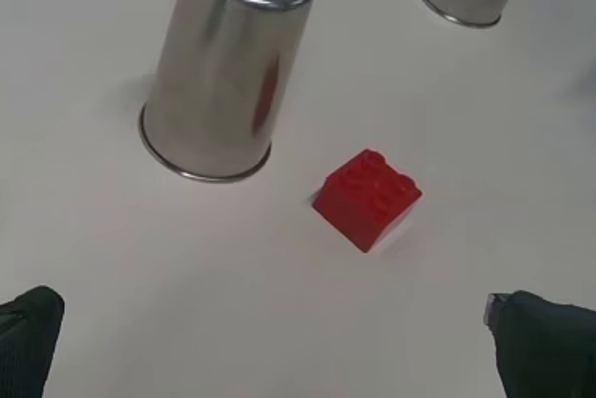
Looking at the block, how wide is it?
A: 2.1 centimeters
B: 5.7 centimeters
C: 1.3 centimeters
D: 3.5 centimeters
D
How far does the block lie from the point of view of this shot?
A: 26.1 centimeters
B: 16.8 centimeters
A
